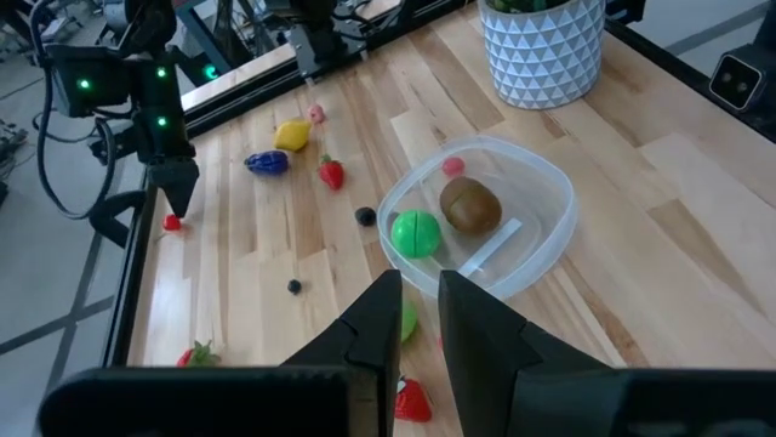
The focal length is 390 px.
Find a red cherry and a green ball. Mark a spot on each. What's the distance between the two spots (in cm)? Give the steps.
Red cherry: pixel (171, 225), depth ≈ 57.1 cm
Green ball: pixel (416, 231), depth ≈ 37.6 cm
Gap across the image ≈ 34.5 cm
Depth gap = 57.1 - 37.6 = 19.5 cm
Straight-line distance = √(gap across the image² + depth gap²) = √(34.5² + 19.5²) = 39.6 cm
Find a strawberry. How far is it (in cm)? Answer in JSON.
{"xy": [414, 408], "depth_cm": 31.4}
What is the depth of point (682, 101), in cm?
41.9
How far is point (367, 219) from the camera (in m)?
0.46
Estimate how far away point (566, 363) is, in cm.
6.0
